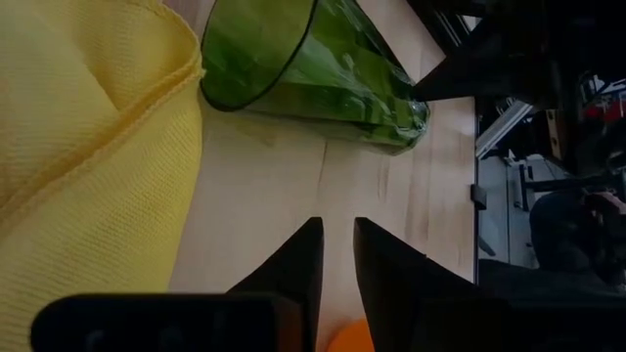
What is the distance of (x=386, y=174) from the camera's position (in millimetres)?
295

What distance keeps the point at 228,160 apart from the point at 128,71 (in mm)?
78

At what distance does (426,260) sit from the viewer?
0.07m

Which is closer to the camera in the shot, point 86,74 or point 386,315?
point 386,315

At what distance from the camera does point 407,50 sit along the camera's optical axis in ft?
1.15

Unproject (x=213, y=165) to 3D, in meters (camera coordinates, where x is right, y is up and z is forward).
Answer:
(-0.056, 0.007, 0.175)

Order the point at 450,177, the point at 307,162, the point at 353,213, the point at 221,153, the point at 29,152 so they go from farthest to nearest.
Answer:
the point at 450,177, the point at 353,213, the point at 307,162, the point at 221,153, the point at 29,152

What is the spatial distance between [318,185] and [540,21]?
0.17 meters

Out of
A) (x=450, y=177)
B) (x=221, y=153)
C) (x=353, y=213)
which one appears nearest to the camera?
(x=221, y=153)

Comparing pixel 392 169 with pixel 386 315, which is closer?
pixel 386 315

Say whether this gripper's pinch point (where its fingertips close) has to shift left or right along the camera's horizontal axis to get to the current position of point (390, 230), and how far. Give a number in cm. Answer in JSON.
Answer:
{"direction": "right", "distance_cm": 5.9}

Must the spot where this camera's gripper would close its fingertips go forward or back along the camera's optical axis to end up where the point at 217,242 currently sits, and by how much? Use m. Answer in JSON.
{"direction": "forward", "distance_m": 0.062}

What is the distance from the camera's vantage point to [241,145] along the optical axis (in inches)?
7.42

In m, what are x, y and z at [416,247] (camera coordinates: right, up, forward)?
(0.102, -0.069, 0.320)

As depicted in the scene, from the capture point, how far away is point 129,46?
0.11 metres

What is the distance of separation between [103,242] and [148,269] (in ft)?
0.08

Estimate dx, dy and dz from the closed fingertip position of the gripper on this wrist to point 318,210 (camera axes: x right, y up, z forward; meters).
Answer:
(-0.008, -0.004, 0.118)

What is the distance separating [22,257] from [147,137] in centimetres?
5.3

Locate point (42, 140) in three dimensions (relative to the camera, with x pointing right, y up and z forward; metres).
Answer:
(-0.083, 0.012, 0.095)

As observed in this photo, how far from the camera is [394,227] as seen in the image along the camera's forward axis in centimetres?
29.5

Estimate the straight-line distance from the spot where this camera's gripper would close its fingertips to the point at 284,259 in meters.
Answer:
0.04

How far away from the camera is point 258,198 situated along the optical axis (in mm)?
193

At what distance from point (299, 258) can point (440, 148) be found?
35.3cm

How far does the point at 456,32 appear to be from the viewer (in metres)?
0.42

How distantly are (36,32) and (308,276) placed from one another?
12.1cm

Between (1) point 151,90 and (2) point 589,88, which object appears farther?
(2) point 589,88

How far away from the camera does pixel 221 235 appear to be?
174 millimetres
